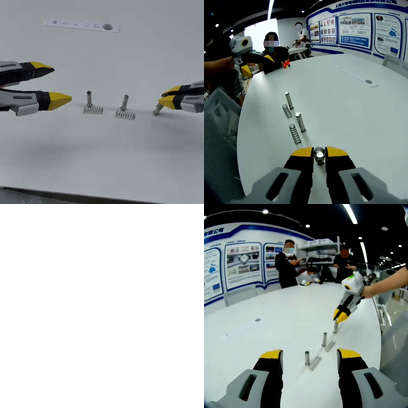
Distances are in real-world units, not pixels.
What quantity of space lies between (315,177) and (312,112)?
0.564ft

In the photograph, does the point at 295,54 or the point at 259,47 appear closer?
the point at 295,54

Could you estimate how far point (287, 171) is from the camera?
0.169 ft

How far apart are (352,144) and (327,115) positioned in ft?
0.340

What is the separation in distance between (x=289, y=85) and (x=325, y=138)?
0.961 ft

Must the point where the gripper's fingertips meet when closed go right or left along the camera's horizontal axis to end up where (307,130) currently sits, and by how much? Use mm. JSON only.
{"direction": "left", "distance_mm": 21}

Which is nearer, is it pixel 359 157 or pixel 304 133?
pixel 359 157

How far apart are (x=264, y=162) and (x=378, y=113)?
0.338 meters

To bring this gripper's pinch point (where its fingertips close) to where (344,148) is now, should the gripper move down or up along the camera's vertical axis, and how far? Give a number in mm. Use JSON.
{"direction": "down", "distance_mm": 32}

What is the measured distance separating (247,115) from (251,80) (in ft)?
1.412

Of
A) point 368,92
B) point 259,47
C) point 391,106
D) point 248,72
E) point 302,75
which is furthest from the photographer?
point 259,47

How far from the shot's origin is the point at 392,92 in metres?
0.268

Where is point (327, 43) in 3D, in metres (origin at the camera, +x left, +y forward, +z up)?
(-0.731, 2.785, 2.235)

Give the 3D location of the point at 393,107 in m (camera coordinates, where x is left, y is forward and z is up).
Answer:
(-0.308, 0.206, -0.018)

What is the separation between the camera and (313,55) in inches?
160.16

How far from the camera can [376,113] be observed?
0.207 metres

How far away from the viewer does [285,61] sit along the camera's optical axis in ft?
2.097

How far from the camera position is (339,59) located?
72.7cm

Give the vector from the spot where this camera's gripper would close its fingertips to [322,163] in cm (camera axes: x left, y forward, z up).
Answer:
(-0.2, 1.4, -4.7)

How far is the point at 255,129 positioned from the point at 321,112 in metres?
0.205

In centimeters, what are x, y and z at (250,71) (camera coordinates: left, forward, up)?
(14.7, 19.0, 7.8)

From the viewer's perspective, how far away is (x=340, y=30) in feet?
6.380

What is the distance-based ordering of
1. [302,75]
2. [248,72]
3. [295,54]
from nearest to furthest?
[248,72] → [302,75] → [295,54]

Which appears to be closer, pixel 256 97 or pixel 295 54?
pixel 256 97

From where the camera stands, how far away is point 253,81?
0.578 m

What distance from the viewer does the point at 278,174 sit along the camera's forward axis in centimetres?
4.7

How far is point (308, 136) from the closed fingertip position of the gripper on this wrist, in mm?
78
